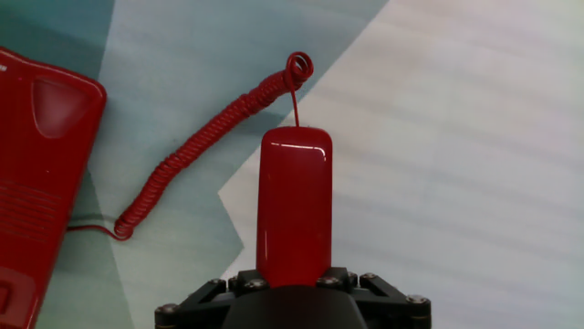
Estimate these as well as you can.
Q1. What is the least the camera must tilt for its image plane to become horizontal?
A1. 13 degrees

